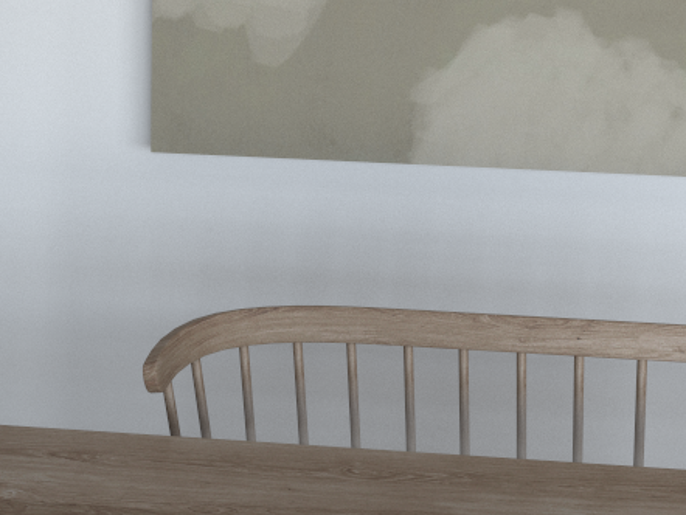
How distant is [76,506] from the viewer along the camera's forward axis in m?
1.58

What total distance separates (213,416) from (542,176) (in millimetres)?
844

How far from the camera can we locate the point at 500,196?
8.93ft

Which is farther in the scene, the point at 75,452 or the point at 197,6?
the point at 197,6

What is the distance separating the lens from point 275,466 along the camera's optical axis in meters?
1.69

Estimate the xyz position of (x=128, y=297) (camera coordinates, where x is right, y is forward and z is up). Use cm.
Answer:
(-44, 280, -8)

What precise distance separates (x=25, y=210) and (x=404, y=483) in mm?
1324

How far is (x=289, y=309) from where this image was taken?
197 cm

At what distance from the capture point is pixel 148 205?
8.95 ft

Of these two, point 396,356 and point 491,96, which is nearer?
point 491,96

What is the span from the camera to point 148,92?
104 inches

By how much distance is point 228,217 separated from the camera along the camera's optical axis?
8.99 feet

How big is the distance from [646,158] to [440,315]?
0.82 meters

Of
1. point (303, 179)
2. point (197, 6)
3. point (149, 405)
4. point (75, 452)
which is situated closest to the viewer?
point (75, 452)

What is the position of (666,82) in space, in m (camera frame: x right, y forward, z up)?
(0.59, 2.58, 0.32)

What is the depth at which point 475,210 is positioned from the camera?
8.97ft

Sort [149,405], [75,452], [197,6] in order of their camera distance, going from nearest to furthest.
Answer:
1. [75,452]
2. [197,6]
3. [149,405]

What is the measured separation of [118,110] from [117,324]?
0.46 meters

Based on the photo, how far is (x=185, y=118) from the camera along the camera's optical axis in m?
2.60

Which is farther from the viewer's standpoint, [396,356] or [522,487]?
[396,356]

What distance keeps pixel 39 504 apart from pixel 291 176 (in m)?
1.24

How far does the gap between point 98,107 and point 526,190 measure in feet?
2.79

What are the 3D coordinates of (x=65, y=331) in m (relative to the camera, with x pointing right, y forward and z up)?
(-0.58, 2.83, -0.15)
